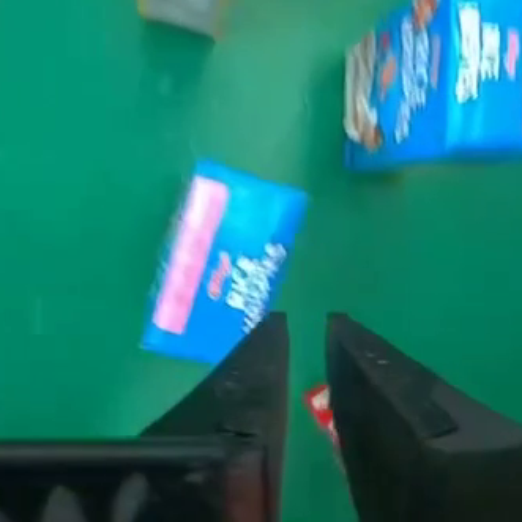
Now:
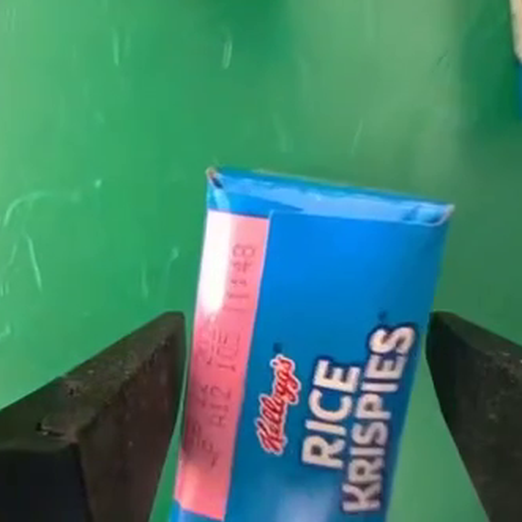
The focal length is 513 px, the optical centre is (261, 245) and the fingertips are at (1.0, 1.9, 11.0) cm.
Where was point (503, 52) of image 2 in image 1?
[337, 125]
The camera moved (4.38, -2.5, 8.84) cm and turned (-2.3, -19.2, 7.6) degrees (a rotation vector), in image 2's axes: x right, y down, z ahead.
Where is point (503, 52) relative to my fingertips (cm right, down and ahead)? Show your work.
Same point in image 1: (337, 125)
Lens distortion: small, but the point shifts too little to triangulate reliably
Depth by eye: about 19.0 cm
Right of the camera = (x - centre x) * depth / focal length = (503 - 261) * 19.0 / 513 = 9.0 cm
Down from the camera = (y - centre y) * depth / focal length = (52 - 245) * 19.0 / 513 = -7.1 cm
Offset = (right, down, depth) - fingertips = (9.0, -7.1, 19.0) - (1.0, 1.9, 11.0) = (8.0, -9.0, 8.0) cm
Would closing now pinch that exact spot? no
